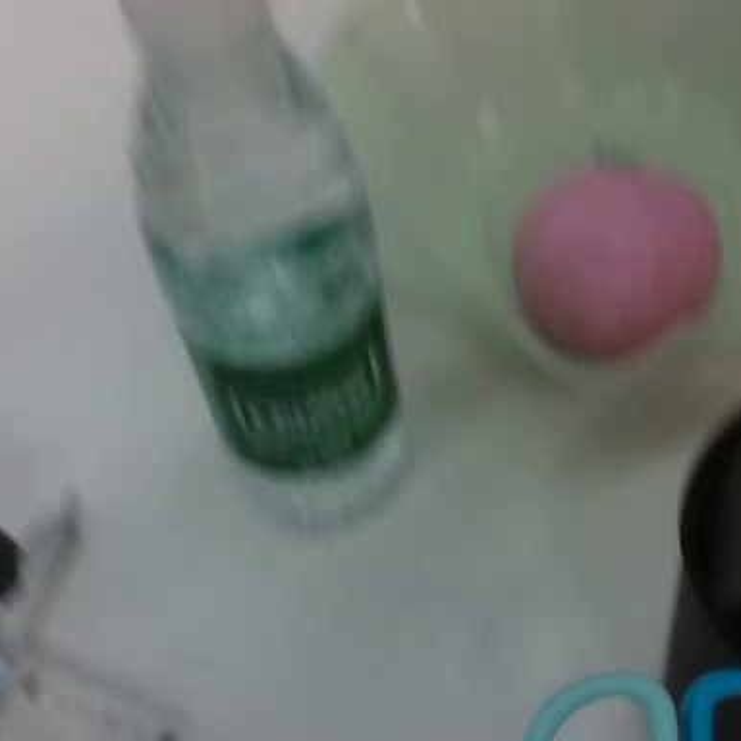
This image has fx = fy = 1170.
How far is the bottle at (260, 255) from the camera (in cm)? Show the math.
Actual size ≈ 5.5 cm
Edges: (160, 279), (372, 229)
Apparent size = √((372 − 160)² + (279 − 229)²) = 218 px
Depth = focal length × actual size ÷ apparent size = 1170 × 5.5 ÷ 218 = 29.5 cm
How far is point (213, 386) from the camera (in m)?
0.32
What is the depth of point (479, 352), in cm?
40.3
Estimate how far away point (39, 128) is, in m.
0.49
